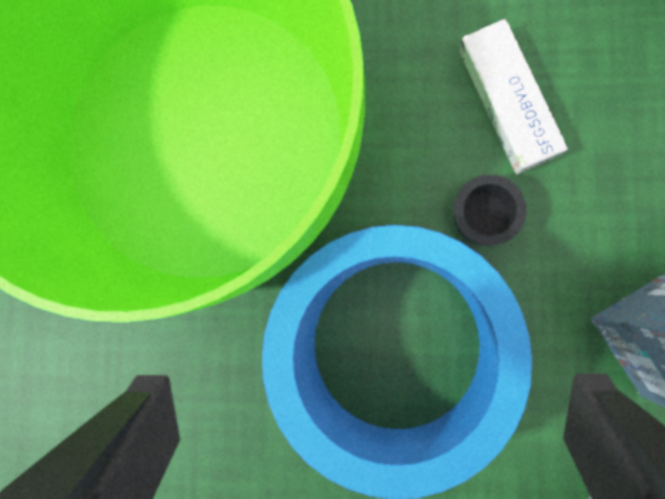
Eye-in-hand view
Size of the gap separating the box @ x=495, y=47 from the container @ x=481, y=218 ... 9mm
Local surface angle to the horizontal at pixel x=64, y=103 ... 69°
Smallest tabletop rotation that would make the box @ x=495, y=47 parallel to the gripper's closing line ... 67°
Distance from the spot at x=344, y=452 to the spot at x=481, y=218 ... 117mm
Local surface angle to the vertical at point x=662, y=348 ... 0°
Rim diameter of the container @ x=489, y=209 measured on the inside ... 23mm
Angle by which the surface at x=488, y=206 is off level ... 0°
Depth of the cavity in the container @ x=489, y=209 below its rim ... 15mm
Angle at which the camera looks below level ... 81°
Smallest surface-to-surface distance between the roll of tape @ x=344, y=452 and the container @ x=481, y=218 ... 7mm
